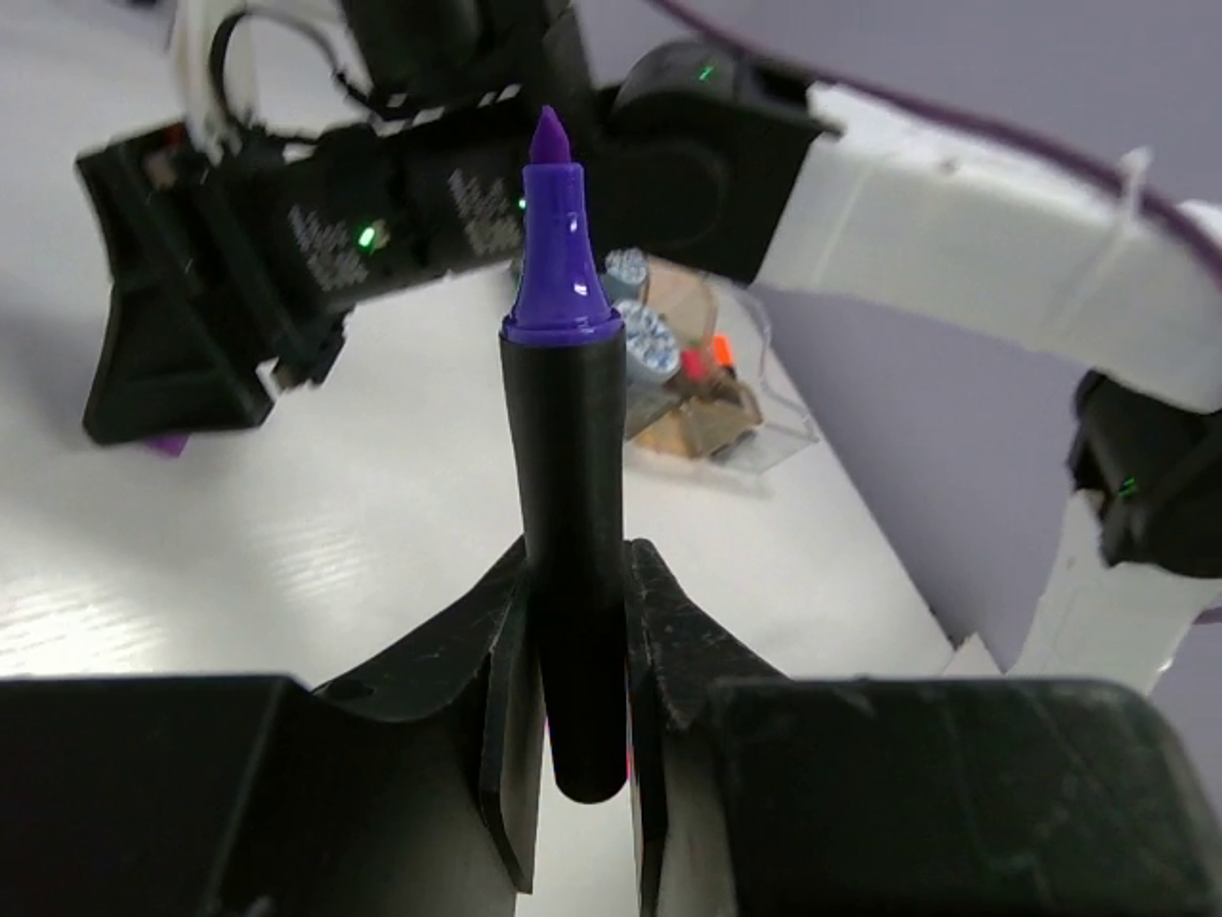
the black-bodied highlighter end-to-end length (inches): 3.8
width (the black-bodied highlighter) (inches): 0.5
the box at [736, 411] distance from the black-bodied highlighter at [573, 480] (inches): 18.5
